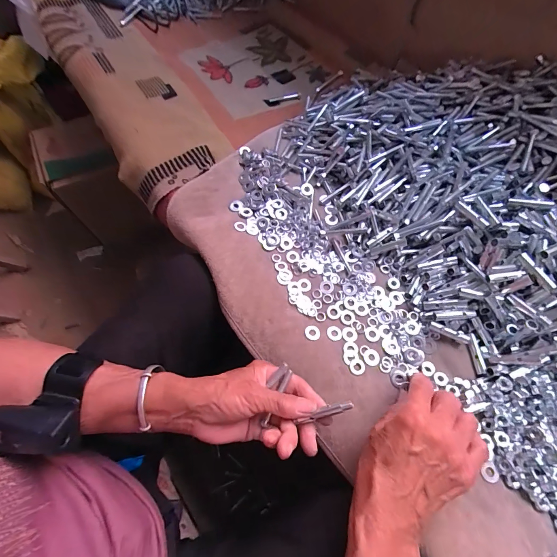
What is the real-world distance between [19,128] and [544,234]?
1.15 metres

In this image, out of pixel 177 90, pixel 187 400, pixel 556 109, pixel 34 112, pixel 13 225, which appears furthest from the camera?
pixel 13 225

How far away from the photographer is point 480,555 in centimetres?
26.7

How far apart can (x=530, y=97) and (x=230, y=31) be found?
20.15 inches

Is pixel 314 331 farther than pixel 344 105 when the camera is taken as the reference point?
No

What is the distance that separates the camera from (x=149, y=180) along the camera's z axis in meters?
0.46

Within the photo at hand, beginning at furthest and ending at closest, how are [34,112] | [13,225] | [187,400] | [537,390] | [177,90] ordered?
[13,225]
[34,112]
[177,90]
[537,390]
[187,400]

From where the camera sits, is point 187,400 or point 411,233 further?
point 411,233

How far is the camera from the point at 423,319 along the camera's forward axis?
362 millimetres

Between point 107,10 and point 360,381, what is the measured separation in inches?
31.26

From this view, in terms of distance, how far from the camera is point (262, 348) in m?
0.35

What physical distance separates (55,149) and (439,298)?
33.44 inches

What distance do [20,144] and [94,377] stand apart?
0.90m

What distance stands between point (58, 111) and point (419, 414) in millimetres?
1048

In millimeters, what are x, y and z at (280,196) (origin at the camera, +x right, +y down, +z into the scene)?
(2, -110, 428)

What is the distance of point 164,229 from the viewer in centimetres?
85.7

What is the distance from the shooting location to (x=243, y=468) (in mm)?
681

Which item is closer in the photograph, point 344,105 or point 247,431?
point 247,431

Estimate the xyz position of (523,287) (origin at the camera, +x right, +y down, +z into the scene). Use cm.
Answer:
(25.3, 0.9, 33.0)

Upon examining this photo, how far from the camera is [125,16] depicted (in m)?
0.60

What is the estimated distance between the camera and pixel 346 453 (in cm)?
31.0

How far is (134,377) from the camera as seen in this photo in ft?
0.97

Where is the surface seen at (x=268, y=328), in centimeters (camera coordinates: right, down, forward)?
(-1.1, 5.6, 35.5)
